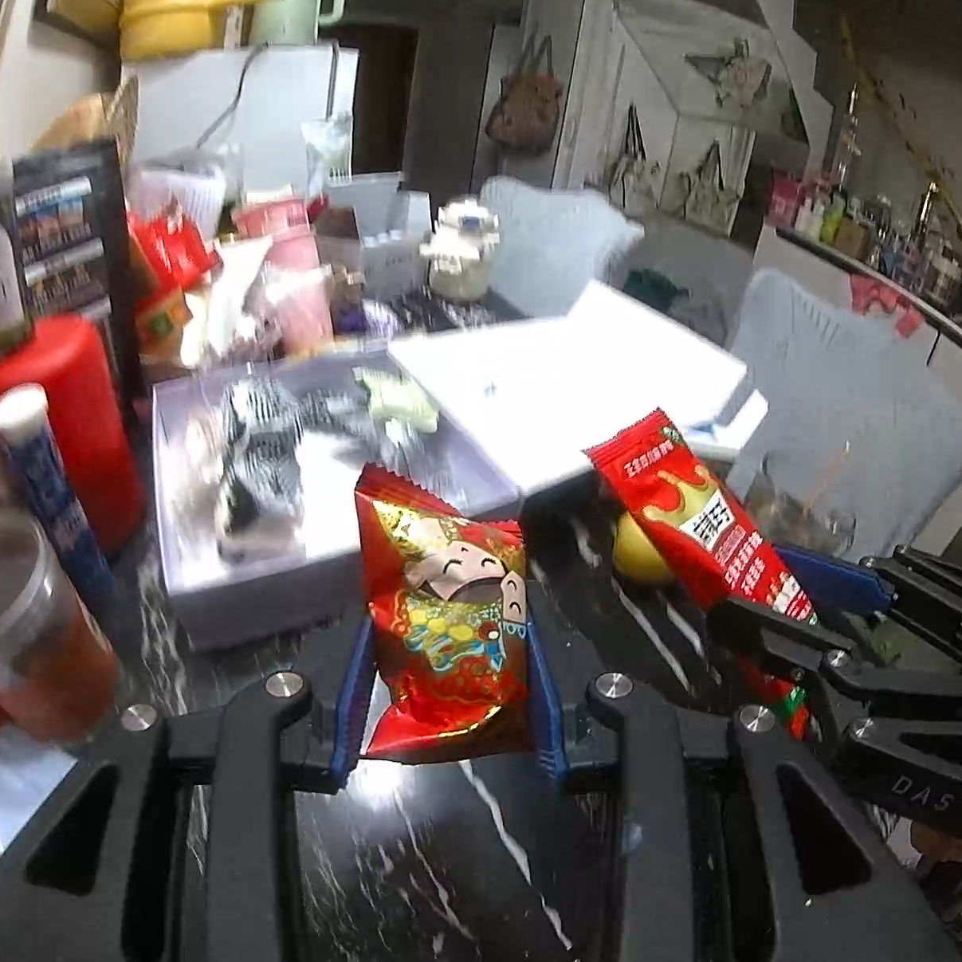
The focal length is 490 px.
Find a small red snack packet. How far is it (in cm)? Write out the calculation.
Location: (443, 575)
Edges: (370, 614), (526, 609)
Span in pixels = √((526 - 370)² + (614 - 609)²) = 156 px
Actual span ≈ 3.3 cm
Depth = focal length × actual span / span in pixels = 490 × 3.3 / 156 = 10.4 cm
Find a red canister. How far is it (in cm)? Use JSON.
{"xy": [62, 359], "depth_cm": 21.4}
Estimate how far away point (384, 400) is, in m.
0.364
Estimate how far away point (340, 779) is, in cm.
6.6
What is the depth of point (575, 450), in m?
0.344
